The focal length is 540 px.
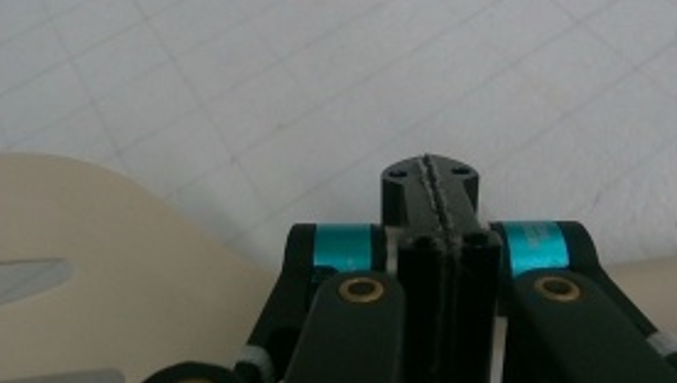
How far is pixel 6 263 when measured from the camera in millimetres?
108

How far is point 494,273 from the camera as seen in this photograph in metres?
0.072

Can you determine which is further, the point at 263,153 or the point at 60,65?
the point at 60,65

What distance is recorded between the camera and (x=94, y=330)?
9.9 cm

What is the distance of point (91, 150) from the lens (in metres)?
0.140

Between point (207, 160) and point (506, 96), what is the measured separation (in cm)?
7.6

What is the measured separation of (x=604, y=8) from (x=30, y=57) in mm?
162

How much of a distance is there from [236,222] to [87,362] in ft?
0.136

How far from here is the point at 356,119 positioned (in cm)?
13.3

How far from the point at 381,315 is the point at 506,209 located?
64 mm

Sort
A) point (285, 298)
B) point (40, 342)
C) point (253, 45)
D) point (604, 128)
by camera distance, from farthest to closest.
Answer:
point (253, 45)
point (604, 128)
point (40, 342)
point (285, 298)

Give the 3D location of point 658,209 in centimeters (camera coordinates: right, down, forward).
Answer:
(7.0, 0.4, 11.1)

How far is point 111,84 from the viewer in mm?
150

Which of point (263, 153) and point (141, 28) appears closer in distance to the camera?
point (263, 153)

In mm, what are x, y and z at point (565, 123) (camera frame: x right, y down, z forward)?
(54, -16, 124)

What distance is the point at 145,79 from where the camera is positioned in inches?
5.85

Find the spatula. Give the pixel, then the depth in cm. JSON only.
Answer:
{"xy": [35, 224], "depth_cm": 10.9}

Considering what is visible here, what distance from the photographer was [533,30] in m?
0.138
